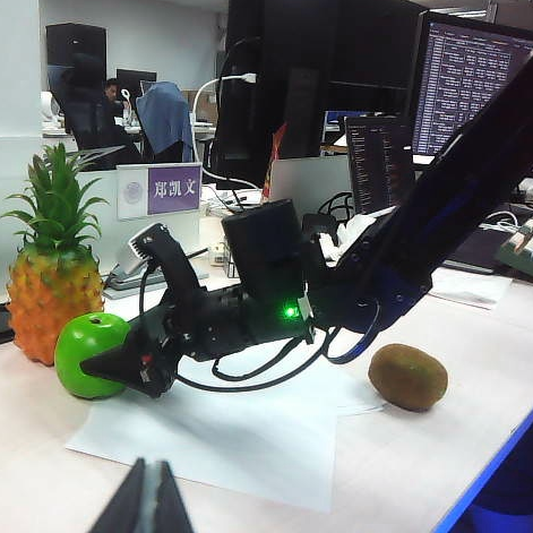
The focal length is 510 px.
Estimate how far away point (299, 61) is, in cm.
117.0
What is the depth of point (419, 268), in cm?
36.4
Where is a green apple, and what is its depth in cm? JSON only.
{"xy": [91, 334], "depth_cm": 47.1}
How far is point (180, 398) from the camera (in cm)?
48.7
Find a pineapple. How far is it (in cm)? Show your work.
Location: (54, 286)
Endpoints: (48, 365), (55, 146)
Size in the image = √((55 − 48)² + (365 − 146)²) = 219 px
Real size ≈ 22.2 cm
Distance from the camera = focal length × real size / size in the image = 510 × 22.2 / 219 = 51.7 cm
